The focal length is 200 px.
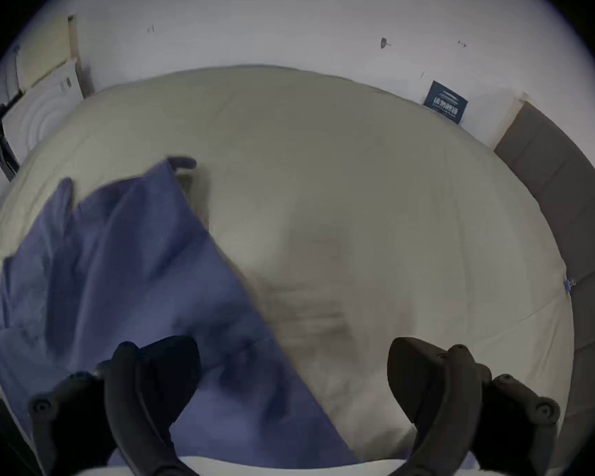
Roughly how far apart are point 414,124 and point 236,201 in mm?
415

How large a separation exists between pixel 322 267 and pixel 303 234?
28 mm

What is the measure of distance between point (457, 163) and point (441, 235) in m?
0.239

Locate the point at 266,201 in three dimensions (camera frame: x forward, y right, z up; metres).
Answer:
(0.154, -0.024, 0.029)

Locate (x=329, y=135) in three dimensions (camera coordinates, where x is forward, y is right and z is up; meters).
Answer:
(0.223, 0.040, 0.127)

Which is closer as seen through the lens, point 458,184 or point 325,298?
point 325,298

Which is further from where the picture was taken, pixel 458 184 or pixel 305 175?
pixel 458 184

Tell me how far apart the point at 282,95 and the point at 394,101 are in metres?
0.339

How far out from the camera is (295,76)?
0.376 m

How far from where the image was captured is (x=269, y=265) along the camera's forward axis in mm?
128

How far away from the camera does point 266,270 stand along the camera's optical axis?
12.6cm

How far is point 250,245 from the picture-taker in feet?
0.436

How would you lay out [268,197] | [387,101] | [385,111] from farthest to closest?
[387,101]
[385,111]
[268,197]

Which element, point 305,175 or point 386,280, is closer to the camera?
point 386,280

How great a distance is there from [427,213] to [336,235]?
118 millimetres

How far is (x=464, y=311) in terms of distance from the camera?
131 mm

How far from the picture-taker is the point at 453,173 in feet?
0.823

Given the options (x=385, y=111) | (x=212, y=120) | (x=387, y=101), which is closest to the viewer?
(x=212, y=120)

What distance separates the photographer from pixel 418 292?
0.135m

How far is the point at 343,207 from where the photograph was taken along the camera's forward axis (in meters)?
0.164

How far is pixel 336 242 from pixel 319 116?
0.681 ft

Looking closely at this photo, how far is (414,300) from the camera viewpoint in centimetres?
13.1

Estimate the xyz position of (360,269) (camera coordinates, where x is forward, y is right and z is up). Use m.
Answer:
(0.137, 0.046, -0.023)
